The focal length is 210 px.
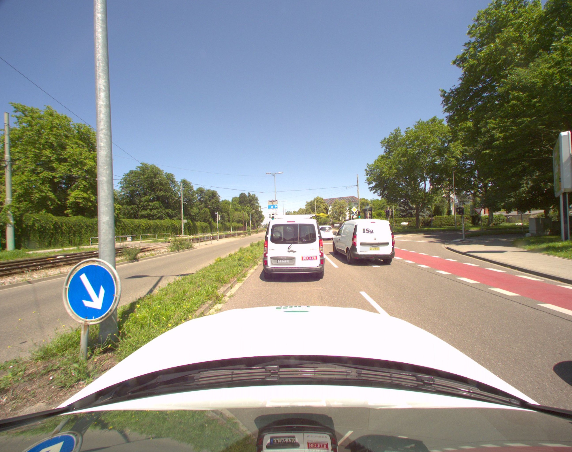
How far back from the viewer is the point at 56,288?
6099mm

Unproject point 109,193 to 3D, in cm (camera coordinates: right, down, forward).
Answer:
(-2379, -413, 2826)

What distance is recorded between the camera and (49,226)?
19034 mm

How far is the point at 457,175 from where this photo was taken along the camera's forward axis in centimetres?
4122

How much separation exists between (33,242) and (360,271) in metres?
26.1

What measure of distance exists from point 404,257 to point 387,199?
42.0m

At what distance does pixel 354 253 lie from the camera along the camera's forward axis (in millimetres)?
8061

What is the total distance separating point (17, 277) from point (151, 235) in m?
27.5

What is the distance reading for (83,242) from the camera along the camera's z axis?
22.2 m

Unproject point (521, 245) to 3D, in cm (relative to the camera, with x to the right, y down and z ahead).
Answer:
(1229, 108, 1137)

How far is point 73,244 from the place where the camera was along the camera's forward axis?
69.7ft

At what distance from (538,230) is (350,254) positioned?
1925cm

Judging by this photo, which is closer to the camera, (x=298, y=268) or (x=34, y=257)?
(x=298, y=268)

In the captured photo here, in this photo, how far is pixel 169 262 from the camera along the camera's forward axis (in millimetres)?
10136

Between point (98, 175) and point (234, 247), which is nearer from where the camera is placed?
point (234, 247)

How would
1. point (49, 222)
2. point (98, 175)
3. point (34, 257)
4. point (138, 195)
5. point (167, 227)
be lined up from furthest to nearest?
1. point (138, 195)
2. point (167, 227)
3. point (98, 175)
4. point (49, 222)
5. point (34, 257)

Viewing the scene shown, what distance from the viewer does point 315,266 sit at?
5748 millimetres

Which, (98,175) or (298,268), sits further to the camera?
(98,175)

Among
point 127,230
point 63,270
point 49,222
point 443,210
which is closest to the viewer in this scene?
point 63,270

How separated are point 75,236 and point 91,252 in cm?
795

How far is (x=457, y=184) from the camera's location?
129 ft

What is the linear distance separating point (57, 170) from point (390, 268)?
103 feet

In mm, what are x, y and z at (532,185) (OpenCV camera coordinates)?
(17816, -2820, 15713)
